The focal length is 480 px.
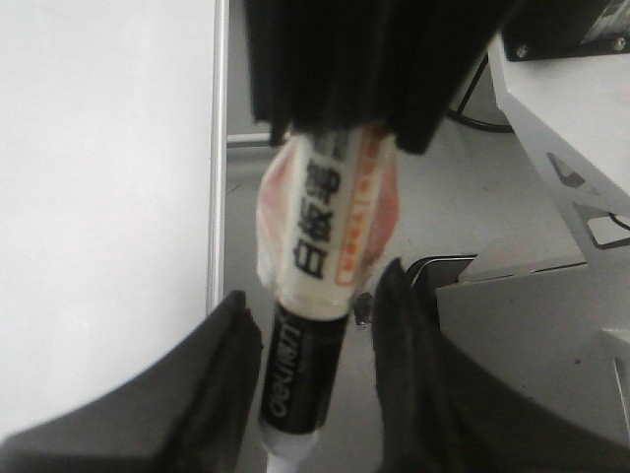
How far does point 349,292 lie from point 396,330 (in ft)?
0.055

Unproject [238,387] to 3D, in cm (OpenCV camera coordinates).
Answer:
(-1.6, 3.7, 10.3)

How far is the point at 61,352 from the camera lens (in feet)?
0.947

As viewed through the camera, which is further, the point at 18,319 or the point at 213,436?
the point at 18,319

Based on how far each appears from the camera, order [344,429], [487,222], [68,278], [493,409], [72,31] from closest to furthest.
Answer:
[493,409] → [68,278] → [72,31] → [344,429] → [487,222]

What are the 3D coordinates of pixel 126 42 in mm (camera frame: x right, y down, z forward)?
(-147, -134, 379)

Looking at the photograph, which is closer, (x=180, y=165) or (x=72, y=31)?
(x=72, y=31)

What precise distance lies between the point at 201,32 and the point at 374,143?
429 millimetres

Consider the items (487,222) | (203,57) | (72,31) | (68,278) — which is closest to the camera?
(68,278)

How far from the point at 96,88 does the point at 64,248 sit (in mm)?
120

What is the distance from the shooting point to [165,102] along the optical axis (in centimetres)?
40.2

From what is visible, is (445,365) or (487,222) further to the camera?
(487,222)

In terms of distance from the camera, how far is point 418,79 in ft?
0.238

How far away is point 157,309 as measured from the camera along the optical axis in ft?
1.156

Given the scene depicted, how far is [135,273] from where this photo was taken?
0.343 metres

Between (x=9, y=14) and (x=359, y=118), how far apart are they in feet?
1.042

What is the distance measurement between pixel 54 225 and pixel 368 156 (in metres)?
0.277

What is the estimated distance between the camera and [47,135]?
0.308 metres

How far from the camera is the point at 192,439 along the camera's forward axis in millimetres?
69

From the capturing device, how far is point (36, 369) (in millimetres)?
275

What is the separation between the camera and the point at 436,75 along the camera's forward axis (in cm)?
7.2

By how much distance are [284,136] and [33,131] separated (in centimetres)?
27.0

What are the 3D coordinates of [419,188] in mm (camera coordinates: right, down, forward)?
(261, -65, 1211)
